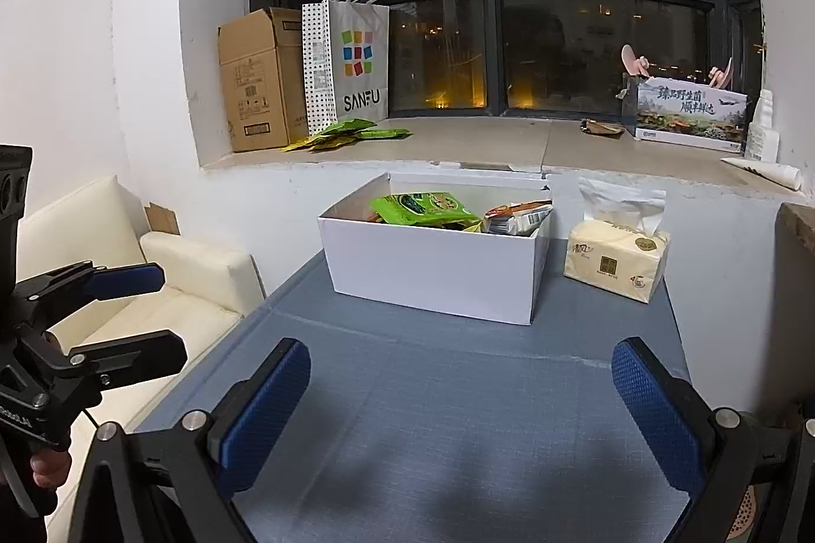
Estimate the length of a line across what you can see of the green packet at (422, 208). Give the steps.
Actual size ≈ 14.6 cm
Endpoints: (369, 205), (471, 212)
Size in the image = √((471 − 369)² + (212 − 205)²) = 102 px
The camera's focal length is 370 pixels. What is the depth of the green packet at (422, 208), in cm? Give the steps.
Distance from the camera = focal length × actual size ÷ size in the image = 370 × 14.6 ÷ 102 = 53.0 cm
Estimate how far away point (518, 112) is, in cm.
106.5
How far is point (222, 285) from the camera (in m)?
0.848
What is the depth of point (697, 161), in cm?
61.4
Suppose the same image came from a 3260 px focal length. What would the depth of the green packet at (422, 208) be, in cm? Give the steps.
Distance from the camera = focal length × actual size ÷ size in the image = 3260 × 14.6 ÷ 102 = 466.6 cm
